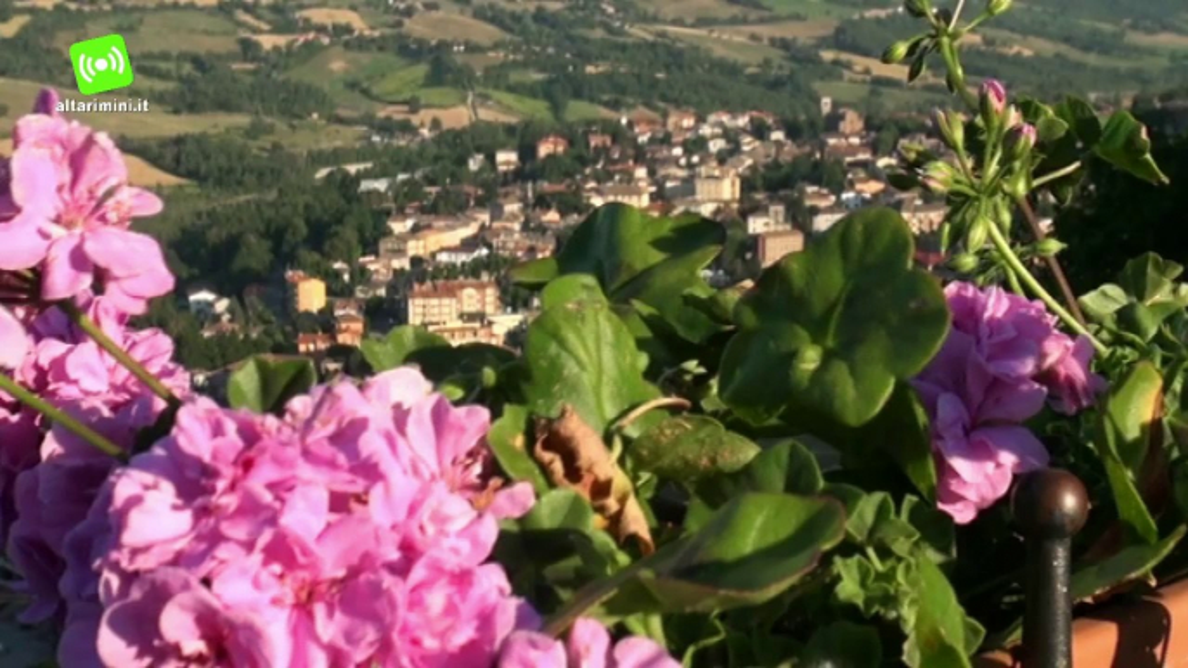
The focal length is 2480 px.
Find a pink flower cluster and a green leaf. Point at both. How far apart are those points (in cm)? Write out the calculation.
Pink flower cluster: pixel (998, 393), depth: about 86.8 cm
Green leaf: pixel (835, 324), depth: about 86.5 cm
Offset across the image: about 6.2 cm
Depth offset = 86.8 - 86.5 = 0.3 cm
Distance = sqrt(offset across the image^2 + depth offset^2) = sqrt(6.2^2 + 0.3^2) = 6.2 cm
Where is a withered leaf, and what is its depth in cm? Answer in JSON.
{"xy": [591, 475], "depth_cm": 84.5}
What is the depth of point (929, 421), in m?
0.87
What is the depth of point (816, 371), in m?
0.86
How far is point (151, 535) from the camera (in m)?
0.81
